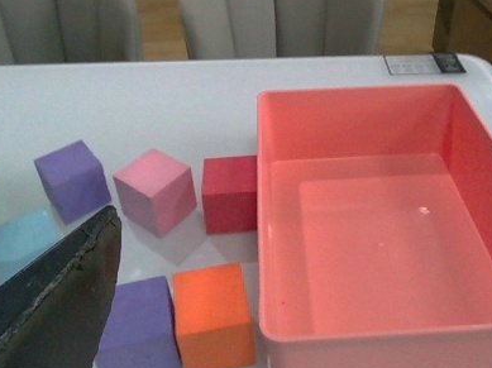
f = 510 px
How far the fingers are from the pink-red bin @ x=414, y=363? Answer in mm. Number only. 326
